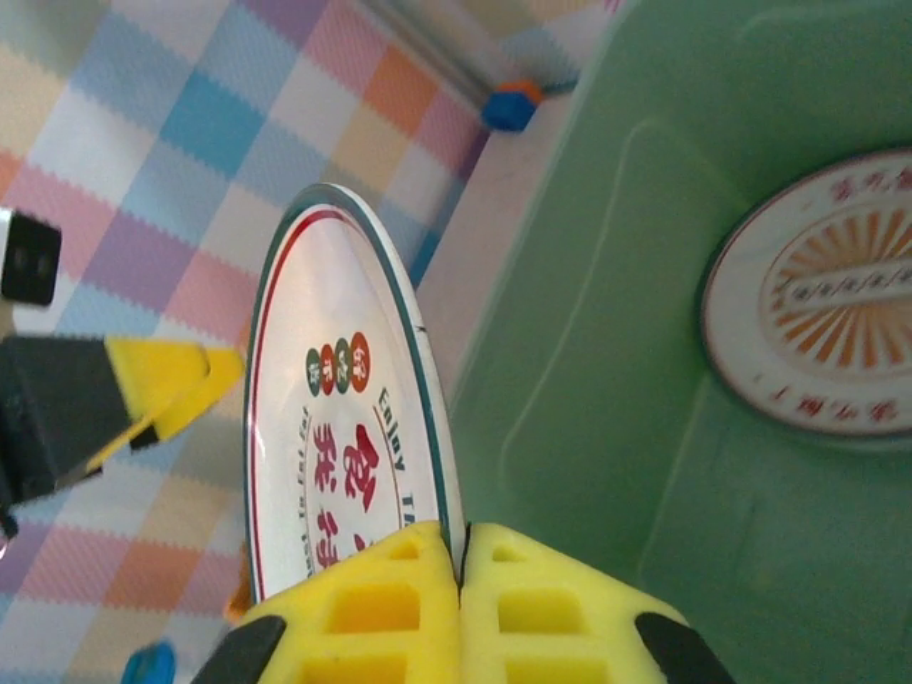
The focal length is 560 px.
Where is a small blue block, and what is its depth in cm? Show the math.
Location: (508, 110)
Opposite edges: (499, 130), (517, 93)
Size in the image = √((517 - 499)² + (130 - 93)²) = 41 px
Real size ≈ 5.0 cm
Distance from the camera = focal length · real size / size in the image = 560 · 5.0 / 41 = 68.3 cm
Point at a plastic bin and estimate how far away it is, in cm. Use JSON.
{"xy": [603, 442], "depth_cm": 33.2}
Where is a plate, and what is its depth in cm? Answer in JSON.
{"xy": [808, 285], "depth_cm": 33.5}
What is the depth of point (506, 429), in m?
0.291
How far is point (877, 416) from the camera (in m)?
0.281
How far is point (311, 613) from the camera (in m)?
0.064
